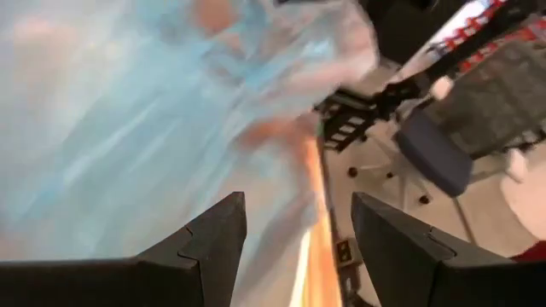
The point at (214, 275) sits 0.07 m from the camera.
The point at (531, 185) sits 2.46 m from the camera.
The point at (357, 270) sits 0.48 m from the camera.
The point at (355, 280) sits 0.48 m from the camera.
